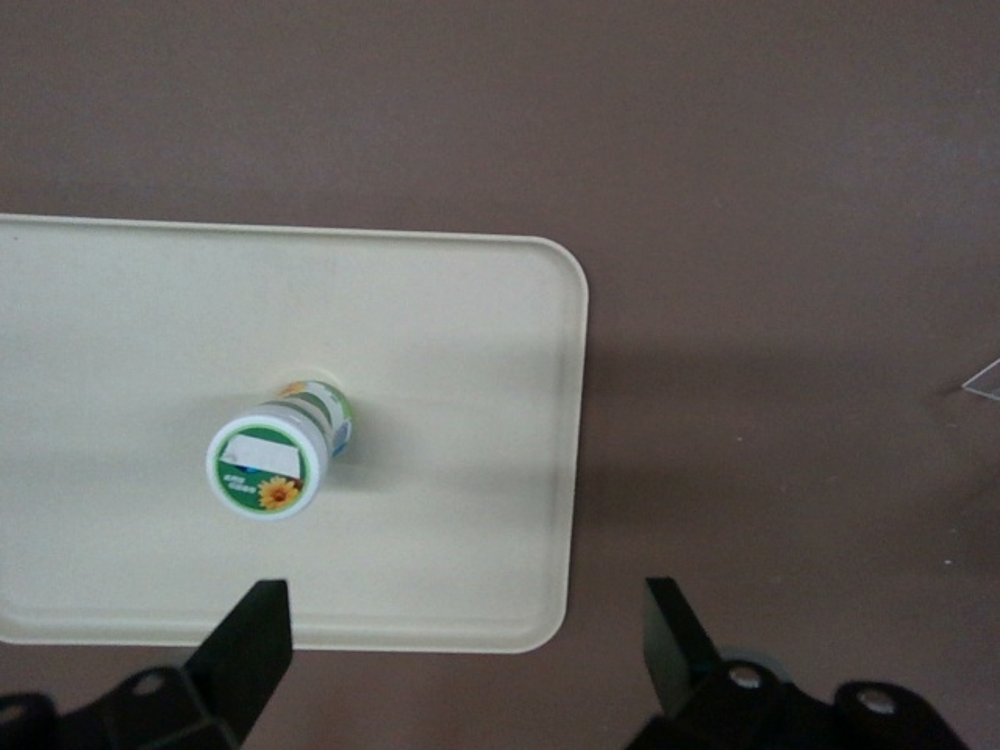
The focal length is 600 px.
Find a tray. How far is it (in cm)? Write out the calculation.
Position in the image: (438, 344)
Edge pixels: (287, 580), (294, 230)
Size in the image = sqrt((294 - 287)^2 + (580 - 230)^2) = 350 px
Physical size ≈ 22.2 cm
Depth = focal length * physical size / size in the image = 600 * 22.2 / 350 = 38.1 cm
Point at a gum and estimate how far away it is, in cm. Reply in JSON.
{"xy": [267, 461], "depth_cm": 28.2}
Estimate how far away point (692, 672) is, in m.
0.103
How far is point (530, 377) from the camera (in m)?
0.365
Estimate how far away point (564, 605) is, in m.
0.392
